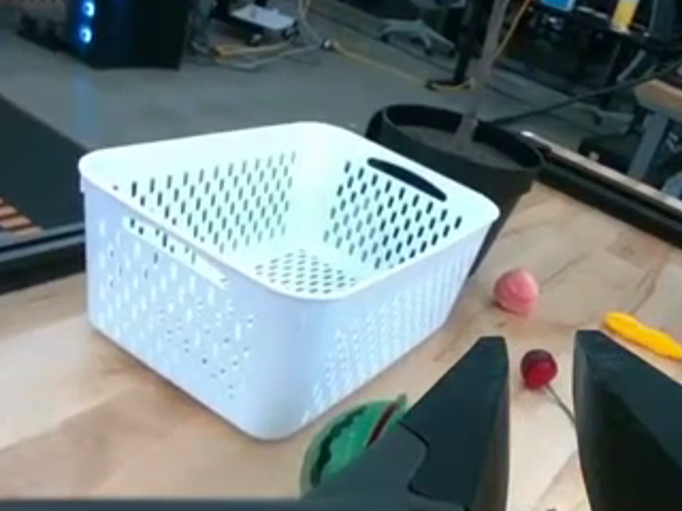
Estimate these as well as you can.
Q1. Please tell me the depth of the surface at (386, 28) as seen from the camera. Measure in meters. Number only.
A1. 5.122

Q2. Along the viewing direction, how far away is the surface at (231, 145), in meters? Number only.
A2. 0.418

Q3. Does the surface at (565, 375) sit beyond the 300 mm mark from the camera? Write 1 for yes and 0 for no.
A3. 1

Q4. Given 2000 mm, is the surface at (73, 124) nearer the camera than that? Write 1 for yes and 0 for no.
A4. 0

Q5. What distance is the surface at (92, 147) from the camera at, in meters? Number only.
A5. 2.524

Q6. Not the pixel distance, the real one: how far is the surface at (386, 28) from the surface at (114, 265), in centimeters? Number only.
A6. 509.2

